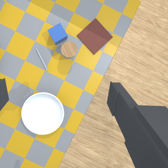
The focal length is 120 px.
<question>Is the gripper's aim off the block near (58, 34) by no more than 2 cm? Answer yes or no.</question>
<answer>no</answer>
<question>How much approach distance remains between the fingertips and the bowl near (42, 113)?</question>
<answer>15.6 cm</answer>
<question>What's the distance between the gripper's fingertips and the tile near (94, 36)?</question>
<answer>25.1 cm</answer>
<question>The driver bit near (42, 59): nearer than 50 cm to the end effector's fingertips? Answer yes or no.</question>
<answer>yes</answer>
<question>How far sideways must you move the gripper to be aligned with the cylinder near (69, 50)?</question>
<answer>0.8 cm right</answer>
